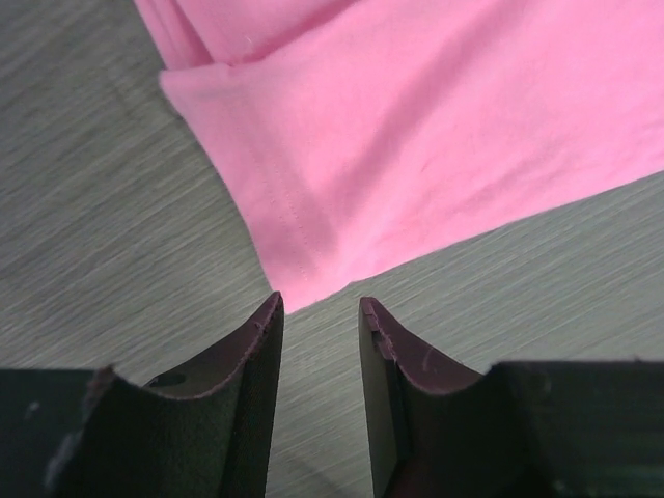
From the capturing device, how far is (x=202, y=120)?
0.16m

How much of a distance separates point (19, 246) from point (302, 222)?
12.3cm

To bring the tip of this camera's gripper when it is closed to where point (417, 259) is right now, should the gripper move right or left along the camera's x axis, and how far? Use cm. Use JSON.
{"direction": "right", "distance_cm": 4.7}

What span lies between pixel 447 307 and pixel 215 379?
177 millimetres

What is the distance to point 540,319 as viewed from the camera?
24.6 centimetres

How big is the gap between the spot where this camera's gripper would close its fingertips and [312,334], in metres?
0.08

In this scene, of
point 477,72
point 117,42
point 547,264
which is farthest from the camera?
point 547,264

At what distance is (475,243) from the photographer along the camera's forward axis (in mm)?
210

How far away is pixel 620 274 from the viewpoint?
0.24m

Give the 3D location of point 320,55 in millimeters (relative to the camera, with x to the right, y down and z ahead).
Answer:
(-5, -75, 154)

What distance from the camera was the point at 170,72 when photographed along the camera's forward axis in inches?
5.89

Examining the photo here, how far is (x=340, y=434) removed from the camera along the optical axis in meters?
0.27

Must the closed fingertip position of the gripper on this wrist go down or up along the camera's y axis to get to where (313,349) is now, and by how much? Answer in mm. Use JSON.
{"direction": "down", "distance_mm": 37}

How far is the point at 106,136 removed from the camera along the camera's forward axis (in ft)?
0.52

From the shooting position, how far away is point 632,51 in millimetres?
171

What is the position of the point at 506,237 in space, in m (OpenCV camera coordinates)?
(0.090, -0.007, 0.211)

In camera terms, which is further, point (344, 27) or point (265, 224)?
point (265, 224)

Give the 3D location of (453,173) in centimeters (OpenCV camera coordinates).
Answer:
(5.6, -3.6, 18.8)

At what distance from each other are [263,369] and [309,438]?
0.20 metres

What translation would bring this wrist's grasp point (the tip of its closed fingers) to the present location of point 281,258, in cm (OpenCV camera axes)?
(-2.1, -1.5, 4.7)

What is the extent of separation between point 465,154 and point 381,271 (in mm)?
70

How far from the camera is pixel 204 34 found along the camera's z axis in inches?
5.71

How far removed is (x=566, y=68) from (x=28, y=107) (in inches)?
8.43

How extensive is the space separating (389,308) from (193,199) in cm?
11.6

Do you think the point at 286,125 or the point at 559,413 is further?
the point at 286,125

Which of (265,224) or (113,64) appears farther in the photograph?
(265,224)

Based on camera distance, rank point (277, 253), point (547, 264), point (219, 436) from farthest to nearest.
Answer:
1. point (547, 264)
2. point (277, 253)
3. point (219, 436)
